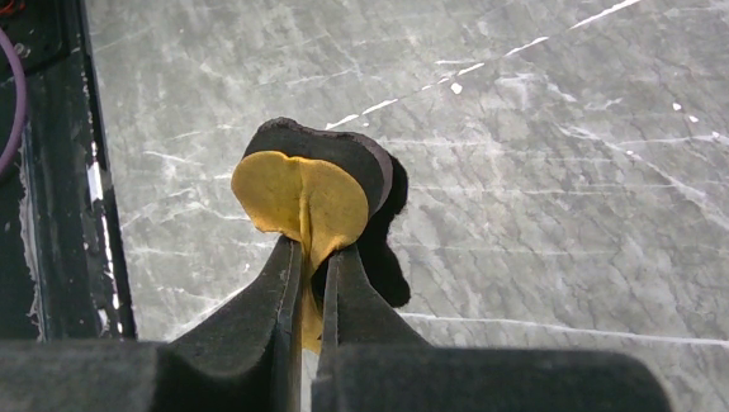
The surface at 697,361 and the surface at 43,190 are 44.2 centimeters apart.
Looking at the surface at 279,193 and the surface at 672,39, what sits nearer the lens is the surface at 279,193.
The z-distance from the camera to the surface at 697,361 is 28.1 centimeters.
